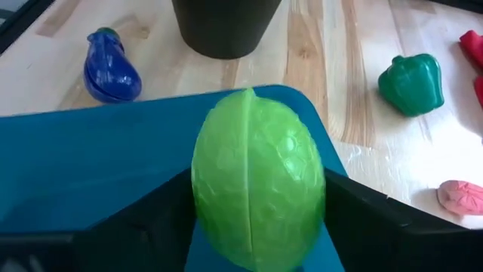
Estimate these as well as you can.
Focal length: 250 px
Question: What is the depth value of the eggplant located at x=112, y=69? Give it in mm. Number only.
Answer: 170

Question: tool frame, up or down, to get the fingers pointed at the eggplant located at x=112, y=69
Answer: up

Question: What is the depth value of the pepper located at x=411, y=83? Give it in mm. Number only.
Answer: 207

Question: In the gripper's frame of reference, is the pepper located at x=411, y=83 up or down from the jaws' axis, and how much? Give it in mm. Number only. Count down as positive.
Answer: -24

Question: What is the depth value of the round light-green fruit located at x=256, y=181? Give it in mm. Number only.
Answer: 73

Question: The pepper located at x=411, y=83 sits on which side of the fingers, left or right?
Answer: right

